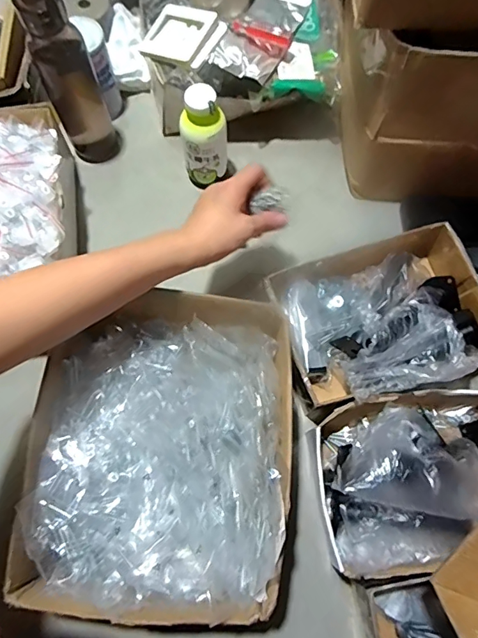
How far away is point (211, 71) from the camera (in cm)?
64.3

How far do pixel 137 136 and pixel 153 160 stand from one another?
0.147 ft

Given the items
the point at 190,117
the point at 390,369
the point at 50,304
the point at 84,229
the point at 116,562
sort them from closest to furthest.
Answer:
the point at 50,304 → the point at 116,562 → the point at 390,369 → the point at 190,117 → the point at 84,229

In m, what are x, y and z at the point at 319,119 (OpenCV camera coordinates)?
(0.126, -0.309, 0.734)

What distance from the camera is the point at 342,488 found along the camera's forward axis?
44.1 centimetres

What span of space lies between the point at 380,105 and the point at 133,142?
0.361 metres

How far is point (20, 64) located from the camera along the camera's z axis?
0.615 metres

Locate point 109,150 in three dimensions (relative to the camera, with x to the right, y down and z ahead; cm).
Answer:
(-19.3, -25.0, 70.1)

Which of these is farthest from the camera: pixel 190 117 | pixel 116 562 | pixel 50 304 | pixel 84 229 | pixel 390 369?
pixel 84 229

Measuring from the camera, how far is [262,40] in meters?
0.637

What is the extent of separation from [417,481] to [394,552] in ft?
0.257

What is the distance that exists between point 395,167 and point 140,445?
0.476 metres

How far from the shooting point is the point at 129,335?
54.0 centimetres

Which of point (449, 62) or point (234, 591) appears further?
point (449, 62)

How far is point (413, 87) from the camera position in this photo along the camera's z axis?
0.511 metres

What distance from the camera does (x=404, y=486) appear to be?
48.8 cm

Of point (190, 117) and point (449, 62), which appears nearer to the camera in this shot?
point (449, 62)

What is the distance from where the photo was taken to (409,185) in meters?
0.645

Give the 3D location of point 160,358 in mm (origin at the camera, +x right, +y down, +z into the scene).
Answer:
(-93, 48, 545)

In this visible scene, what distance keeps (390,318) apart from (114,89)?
1.754 ft

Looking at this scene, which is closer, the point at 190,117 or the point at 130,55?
the point at 190,117

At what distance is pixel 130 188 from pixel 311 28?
34.4 centimetres

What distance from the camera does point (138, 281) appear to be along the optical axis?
45.2 centimetres
